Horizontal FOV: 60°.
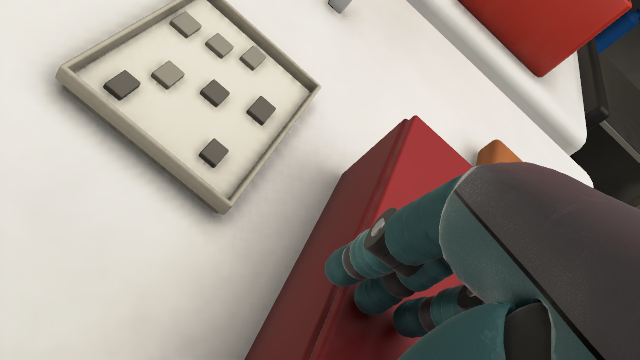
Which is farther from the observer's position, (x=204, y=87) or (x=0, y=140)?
(x=204, y=87)

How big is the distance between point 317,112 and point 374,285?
0.710 feet

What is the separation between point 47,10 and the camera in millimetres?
298

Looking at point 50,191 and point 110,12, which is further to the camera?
point 110,12

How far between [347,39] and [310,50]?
6.2 centimetres

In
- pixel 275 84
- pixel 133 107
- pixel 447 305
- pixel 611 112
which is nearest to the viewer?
pixel 447 305

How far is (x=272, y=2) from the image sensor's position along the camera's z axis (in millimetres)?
445

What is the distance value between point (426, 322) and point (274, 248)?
0.125 metres

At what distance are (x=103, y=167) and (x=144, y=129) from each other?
1.18 inches

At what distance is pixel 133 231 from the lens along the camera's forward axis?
0.255 m

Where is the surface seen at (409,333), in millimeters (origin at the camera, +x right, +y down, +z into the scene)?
(33, 57, 205)

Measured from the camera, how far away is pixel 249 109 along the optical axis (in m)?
0.335

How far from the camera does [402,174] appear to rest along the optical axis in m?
0.283

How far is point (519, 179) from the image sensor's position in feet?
0.357

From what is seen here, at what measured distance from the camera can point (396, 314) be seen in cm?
20.9

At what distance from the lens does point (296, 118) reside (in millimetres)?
351

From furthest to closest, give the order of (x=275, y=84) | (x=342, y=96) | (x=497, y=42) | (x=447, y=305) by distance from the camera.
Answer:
(x=497, y=42) → (x=342, y=96) → (x=275, y=84) → (x=447, y=305)

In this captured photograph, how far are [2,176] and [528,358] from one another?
0.745 feet

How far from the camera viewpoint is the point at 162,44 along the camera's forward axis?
32.6 centimetres

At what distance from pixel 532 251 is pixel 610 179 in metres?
2.833

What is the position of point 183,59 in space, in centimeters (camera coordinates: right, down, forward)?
(-8.1, -7.2, 33.0)

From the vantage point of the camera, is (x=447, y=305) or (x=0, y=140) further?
(x=0, y=140)

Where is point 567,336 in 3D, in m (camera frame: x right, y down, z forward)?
(0.031, 0.020, 0.070)
